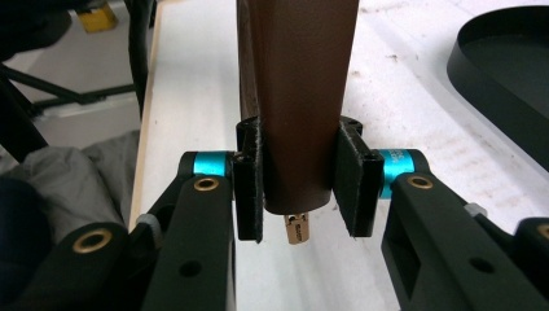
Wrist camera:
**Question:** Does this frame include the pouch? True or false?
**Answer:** True.

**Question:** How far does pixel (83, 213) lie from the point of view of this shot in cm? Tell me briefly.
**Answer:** Pixel (83, 213) sits 30.0 cm from the camera.

